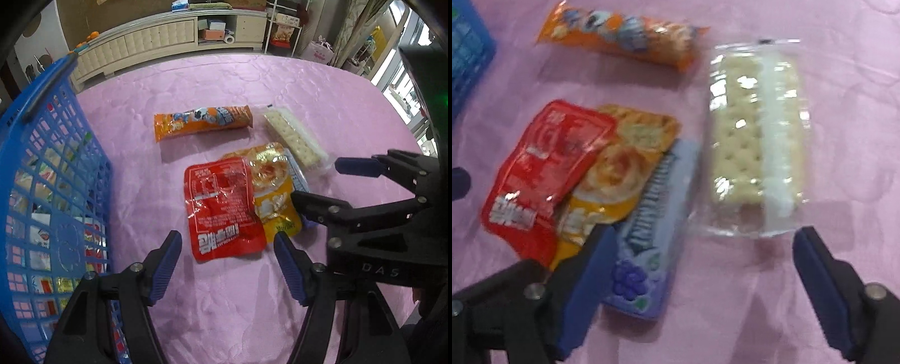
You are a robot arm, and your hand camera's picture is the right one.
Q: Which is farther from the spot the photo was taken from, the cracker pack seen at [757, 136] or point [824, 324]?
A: the cracker pack seen at [757, 136]
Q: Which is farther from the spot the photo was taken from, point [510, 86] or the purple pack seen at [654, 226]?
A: point [510, 86]
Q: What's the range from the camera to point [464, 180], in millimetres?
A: 144 mm
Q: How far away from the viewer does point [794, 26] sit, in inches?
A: 6.8 in
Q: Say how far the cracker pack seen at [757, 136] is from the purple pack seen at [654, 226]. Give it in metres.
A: 0.063 m
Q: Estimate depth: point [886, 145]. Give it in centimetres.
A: 14.1 cm
